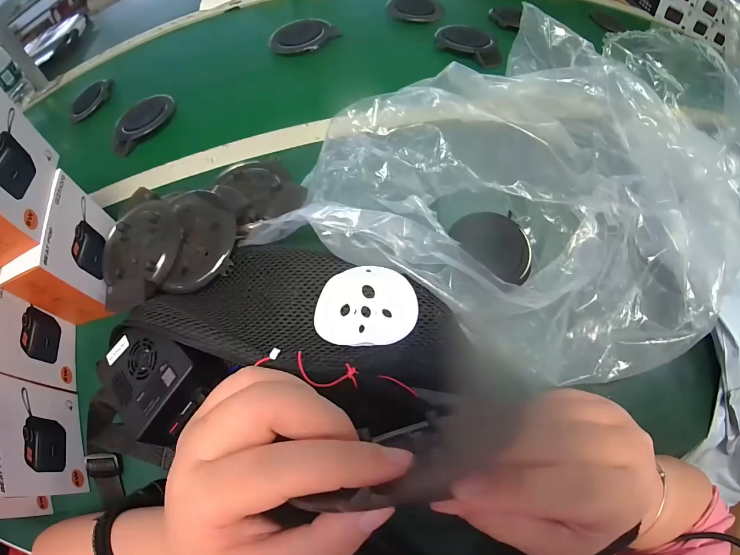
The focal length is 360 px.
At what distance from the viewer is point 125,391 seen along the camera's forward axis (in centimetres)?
19.5

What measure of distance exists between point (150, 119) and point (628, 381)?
0.600 meters

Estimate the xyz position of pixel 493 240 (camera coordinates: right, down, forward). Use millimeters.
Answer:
(95, -29, 266)

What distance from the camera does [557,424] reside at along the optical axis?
0.347 ft

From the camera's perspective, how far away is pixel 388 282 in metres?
0.234

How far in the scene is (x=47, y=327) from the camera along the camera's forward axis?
0.226m

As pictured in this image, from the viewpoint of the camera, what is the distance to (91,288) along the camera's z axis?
0.771 feet

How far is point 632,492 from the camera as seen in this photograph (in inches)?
3.24

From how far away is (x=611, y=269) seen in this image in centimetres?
25.3

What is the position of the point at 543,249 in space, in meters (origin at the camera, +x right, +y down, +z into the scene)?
(0.153, -0.025, 0.293)

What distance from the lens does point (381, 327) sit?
22.1cm

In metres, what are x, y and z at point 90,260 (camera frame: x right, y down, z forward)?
(-0.240, -0.015, 0.244)

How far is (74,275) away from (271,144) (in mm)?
225

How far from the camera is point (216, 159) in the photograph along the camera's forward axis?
0.338m
